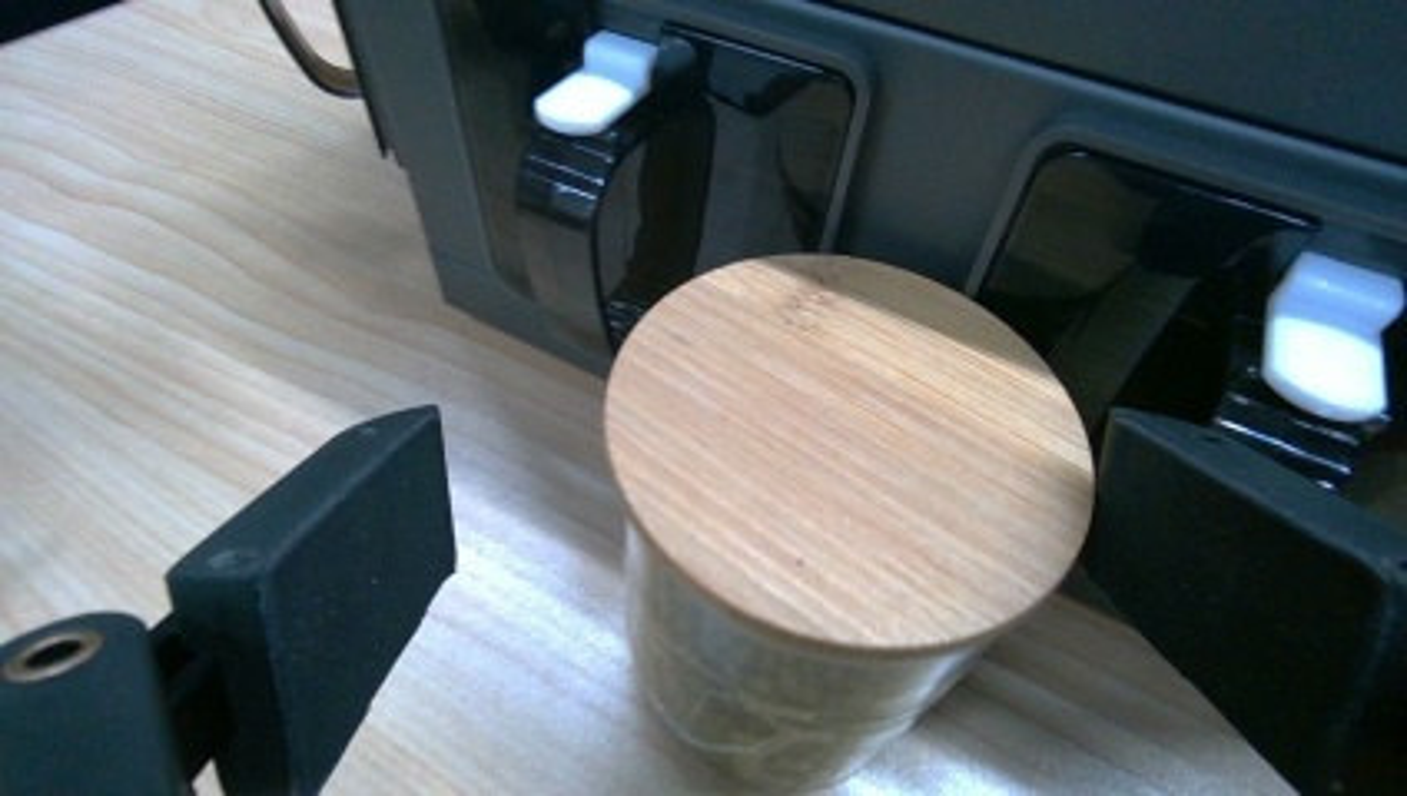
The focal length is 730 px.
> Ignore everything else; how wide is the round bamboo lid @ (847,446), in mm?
62
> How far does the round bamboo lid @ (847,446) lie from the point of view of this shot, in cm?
9.7
